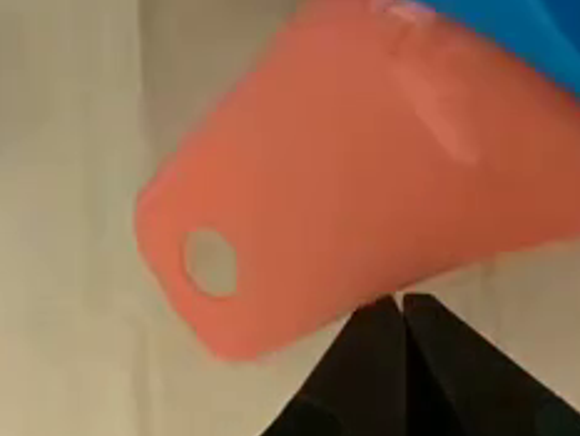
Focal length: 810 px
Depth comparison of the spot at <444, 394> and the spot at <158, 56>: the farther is the spot at <158, 56>.
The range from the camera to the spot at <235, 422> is 157 mm.
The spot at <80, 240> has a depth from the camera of 163 mm.
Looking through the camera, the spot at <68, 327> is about 166 mm away.
